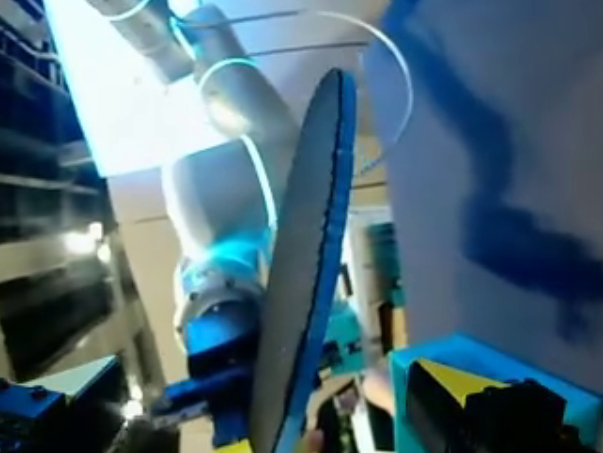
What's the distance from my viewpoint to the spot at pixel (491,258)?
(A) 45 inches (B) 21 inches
B
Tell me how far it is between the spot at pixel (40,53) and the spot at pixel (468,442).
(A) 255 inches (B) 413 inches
A
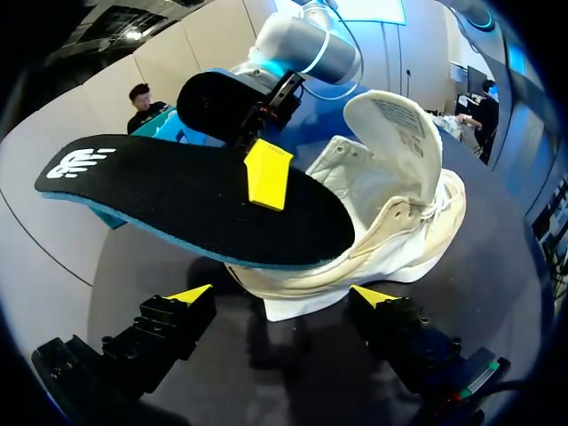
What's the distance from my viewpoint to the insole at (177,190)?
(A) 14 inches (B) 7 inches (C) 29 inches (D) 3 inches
D
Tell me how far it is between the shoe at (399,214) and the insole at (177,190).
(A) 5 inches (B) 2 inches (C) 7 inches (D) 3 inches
A
